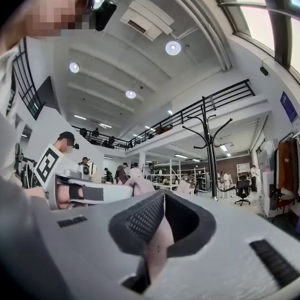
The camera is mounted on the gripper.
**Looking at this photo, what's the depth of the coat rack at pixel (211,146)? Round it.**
0.53 m

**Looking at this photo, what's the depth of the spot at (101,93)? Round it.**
4.98 m

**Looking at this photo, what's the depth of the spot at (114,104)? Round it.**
5.81 m

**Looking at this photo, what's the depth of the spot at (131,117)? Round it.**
7.05 m

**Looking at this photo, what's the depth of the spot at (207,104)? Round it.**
2.32 m

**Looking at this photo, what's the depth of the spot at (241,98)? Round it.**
1.42 m

